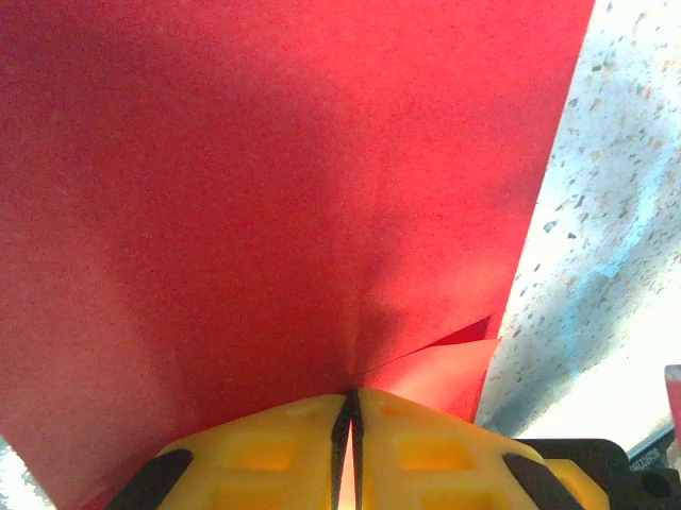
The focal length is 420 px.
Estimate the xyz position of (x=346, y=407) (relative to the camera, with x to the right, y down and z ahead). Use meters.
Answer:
(0.001, 0.030, 0.081)

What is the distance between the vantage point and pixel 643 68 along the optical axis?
0.08 m

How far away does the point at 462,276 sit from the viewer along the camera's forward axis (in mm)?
92

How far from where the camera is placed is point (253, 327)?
7.9 cm

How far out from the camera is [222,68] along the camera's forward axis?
54mm

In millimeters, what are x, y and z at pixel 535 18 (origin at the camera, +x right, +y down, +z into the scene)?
(31, -37, 64)

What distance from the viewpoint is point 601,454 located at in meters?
0.11

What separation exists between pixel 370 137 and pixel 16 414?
0.234ft

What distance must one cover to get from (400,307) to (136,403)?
0.06 m

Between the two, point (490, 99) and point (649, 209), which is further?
point (649, 209)

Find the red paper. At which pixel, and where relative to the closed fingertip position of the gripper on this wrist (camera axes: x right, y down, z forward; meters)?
(267, 192), offset (-0.013, -0.044, -0.027)

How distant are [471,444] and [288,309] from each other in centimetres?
4.0

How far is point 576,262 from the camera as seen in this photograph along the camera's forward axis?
0.369ft

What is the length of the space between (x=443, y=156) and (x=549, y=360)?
3.83 inches

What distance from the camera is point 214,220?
0.07 metres

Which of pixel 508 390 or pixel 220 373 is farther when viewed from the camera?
pixel 508 390

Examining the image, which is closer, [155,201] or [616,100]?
[155,201]

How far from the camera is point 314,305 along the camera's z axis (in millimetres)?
84
